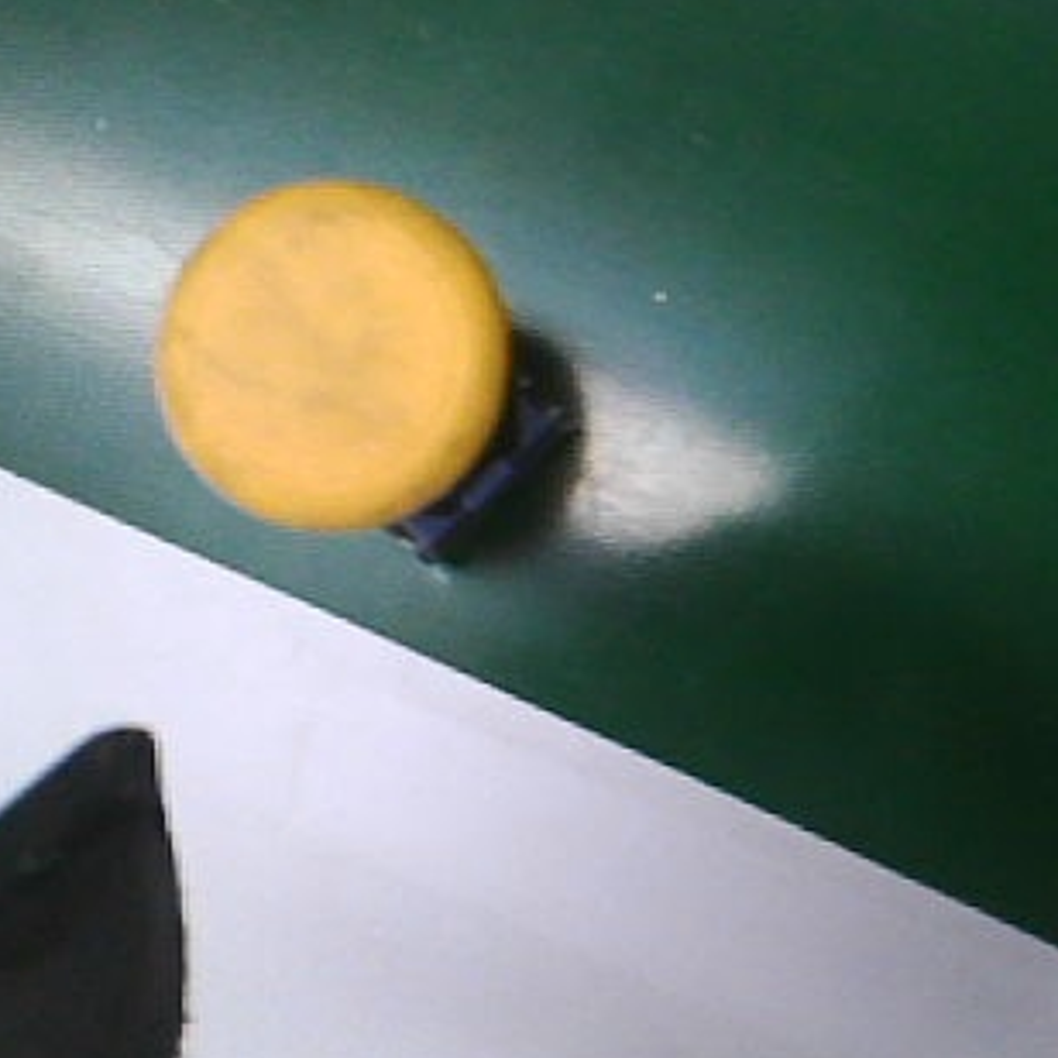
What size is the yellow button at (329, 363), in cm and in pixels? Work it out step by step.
Actual size ≈ 3.5 cm
Opposite edges: (211, 482), (459, 234)
Apparent size = √((459 − 211)² + (482 − 234)²) = 351 px
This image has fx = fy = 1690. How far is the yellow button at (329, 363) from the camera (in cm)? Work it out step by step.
Depth = focal length × actual size ÷ apparent size = 1690 × 3.5 ÷ 351 = 16.9 cm
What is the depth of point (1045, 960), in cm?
31.4
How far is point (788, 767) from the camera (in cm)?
24.8
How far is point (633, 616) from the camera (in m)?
0.250
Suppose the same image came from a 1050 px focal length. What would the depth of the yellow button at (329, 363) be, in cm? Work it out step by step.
Depth = focal length × actual size ÷ apparent size = 1050 × 3.5 ÷ 351 = 10.5 cm
